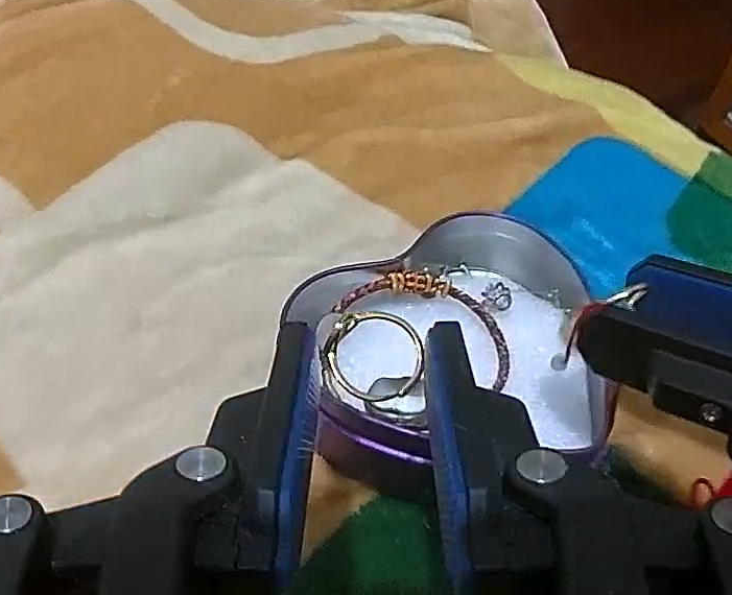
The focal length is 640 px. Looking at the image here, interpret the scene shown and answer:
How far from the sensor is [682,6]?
5.096 ft

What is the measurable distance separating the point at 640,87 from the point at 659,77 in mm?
83

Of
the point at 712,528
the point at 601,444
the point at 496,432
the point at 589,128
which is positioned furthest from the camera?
the point at 589,128

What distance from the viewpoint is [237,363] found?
212 mm

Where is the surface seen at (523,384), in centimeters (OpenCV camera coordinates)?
(4.6, 2.7, 18.6)

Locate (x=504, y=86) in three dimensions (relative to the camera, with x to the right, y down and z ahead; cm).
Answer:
(7.1, -10.6, 30.9)

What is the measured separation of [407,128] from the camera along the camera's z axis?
0.277 meters

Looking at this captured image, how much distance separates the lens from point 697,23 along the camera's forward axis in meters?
1.505

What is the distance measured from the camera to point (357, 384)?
0.601 feet

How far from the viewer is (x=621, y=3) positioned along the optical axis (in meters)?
1.517

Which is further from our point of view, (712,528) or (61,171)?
(61,171)

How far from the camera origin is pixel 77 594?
7.4 centimetres

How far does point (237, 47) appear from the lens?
28.9cm

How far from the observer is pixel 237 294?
0.228 m

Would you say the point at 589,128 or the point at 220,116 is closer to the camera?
the point at 220,116

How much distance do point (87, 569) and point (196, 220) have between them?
0.187 m

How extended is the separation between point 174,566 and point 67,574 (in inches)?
0.72

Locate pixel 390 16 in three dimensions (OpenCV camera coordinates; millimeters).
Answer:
(16, -184, 395)

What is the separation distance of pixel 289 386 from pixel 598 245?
18.6cm

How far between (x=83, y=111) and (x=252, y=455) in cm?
21.6

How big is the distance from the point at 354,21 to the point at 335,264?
0.589ft

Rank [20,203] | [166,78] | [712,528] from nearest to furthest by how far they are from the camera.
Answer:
[712,528] → [20,203] → [166,78]

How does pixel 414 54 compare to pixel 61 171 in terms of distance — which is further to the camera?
pixel 414 54
